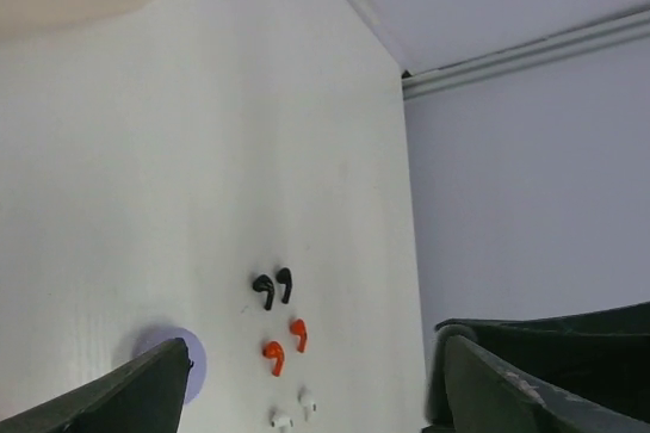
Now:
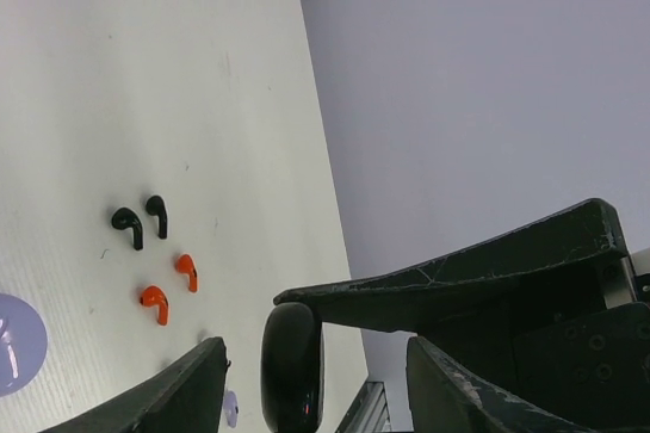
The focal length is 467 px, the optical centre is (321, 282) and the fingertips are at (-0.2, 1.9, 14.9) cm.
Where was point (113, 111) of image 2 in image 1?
[264, 199]
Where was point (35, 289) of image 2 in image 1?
[199, 329]
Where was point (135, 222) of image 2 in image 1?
[270, 287]
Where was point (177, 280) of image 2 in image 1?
[290, 340]
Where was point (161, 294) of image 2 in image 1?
[280, 349]
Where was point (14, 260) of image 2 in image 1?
[190, 305]
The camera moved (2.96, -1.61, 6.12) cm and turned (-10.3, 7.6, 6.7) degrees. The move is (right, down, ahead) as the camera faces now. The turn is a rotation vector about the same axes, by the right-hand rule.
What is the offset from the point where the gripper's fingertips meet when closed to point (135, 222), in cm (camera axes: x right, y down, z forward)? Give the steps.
Same point in image 1: (270, 287)
Lens distortion: small
With the camera's turn undone = (270, 287) rotated by (10.3, -7.6, -6.7) degrees = (201, 211)
Shift in x = 201 - 135 = 66 px
Pixels from centre = 201 - 321 = -120 px
Depth = (focal length * move right - pixels from centre * move ahead) / shift = (467 * 2.96 - (-120) * 6.12) / 66 = (1382.32 - (-734.4)) / 66 = 2116.72 / 66 = 32.1 cm
Right of the camera = (x - centre x) * depth / focal length = (135 - 321) * 32.1 / 467 = -12.8 cm
Down from the camera = (y - centre y) * depth / focal length = (222 - 282) * 32.1 / 467 = -4.1 cm
Offset = (right, down, depth) - fingertips = (-12.8, -4.1, 32.1) - (-0.2, 1.9, 14.9) = (-12.6, -6.0, 17.2) cm
Would the fingertips close on that exact spot? no
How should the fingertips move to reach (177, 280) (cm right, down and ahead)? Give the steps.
Same point in image 1: (290, 340)
Lens distortion: small
With the camera's turn undone = (290, 340) rotated by (10.3, -7.6, -6.7) degrees = (229, 263)
Shift in x = 229 - 177 = 52 px
Pixels from centre = 229 - 321 = -92 px
Depth = (focal length * move right - pixels from centre * move ahead) / shift = (467 * 2.96 - (-92) * 6.12) / 52 = (1382.32 - (-563.04)) / 52 = 1945.36 / 52 = 37.4 cm
Right of the camera = (x - centre x) * depth / focal length = (177 - 321) * 37.4 / 467 = -11.5 cm
Down from the camera = (y - centre y) * depth / focal length = (280 - 282) * 37.4 / 467 = -0.2 cm
Offset = (right, down, depth) - fingertips = (-11.5, -0.2, 37.4) - (-0.2, 1.9, 14.9) = (-11.3, -2.1, 22.5) cm
Would the fingertips close on that exact spot? no
